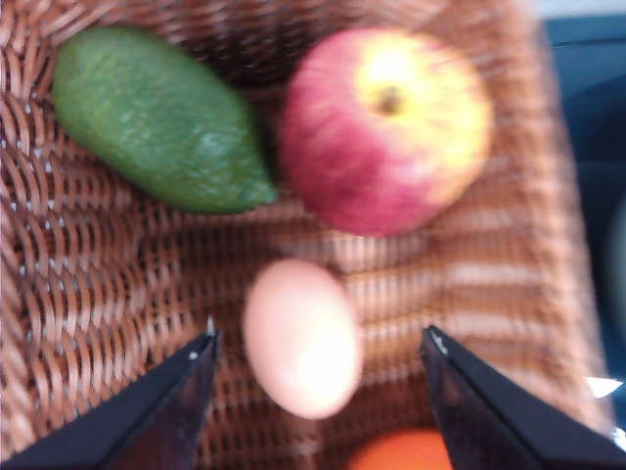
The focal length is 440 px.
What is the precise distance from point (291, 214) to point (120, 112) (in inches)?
3.18

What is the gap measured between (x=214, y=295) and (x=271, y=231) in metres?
0.036

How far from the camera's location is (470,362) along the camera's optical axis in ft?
0.338

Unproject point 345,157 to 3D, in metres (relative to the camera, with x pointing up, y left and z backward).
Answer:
(0.023, -0.006, -0.130)

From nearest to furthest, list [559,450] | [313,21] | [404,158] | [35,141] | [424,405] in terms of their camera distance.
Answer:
[559,450] → [404,158] → [35,141] → [313,21] → [424,405]

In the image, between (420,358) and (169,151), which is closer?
(169,151)

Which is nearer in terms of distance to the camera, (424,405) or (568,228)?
(568,228)

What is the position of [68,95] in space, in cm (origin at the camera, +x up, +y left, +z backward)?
(4.4, 8.0, -14.0)

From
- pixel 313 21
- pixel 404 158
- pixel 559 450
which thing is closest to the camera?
pixel 559 450

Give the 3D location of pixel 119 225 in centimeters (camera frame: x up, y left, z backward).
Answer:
(0.4, 8.4, -18.1)

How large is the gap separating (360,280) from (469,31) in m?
0.109

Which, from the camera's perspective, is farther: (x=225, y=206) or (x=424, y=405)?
(x=424, y=405)

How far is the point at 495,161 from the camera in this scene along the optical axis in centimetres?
17.0

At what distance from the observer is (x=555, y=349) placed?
158mm

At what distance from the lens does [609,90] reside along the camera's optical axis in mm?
225

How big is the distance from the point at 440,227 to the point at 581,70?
11.3 cm

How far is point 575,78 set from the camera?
22.2 centimetres

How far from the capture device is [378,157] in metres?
0.128

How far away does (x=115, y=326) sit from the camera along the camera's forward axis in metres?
0.171

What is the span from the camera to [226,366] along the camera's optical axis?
190 mm

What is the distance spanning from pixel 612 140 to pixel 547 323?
0.121 meters

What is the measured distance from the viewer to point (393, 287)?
19.9cm

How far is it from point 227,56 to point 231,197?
0.061 m
